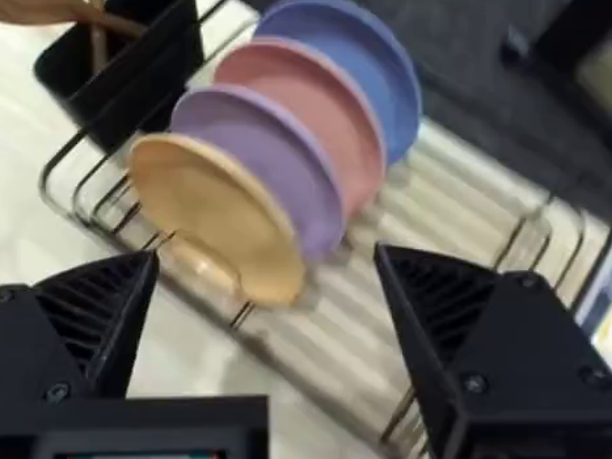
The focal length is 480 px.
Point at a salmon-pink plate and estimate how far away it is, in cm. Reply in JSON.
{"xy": [332, 104], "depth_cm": 38.0}
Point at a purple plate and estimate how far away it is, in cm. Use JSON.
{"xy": [275, 152], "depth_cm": 38.5}
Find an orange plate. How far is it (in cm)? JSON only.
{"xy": [216, 223], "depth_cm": 40.7}
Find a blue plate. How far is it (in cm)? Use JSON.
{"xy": [362, 46], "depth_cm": 39.9}
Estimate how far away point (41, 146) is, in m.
0.504
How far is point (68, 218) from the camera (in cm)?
47.0
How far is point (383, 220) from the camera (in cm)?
48.6
